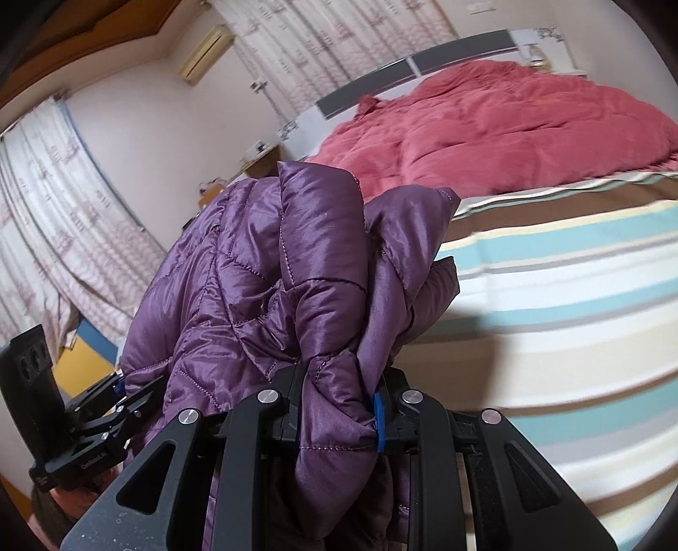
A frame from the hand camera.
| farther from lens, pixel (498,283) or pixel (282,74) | pixel (282,74) |
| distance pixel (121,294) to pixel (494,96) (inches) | 92 |
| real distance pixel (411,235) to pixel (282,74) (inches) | 108 |
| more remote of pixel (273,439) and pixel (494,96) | pixel (494,96) |
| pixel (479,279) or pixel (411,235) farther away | pixel (479,279) |
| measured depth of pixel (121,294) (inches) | 55 |
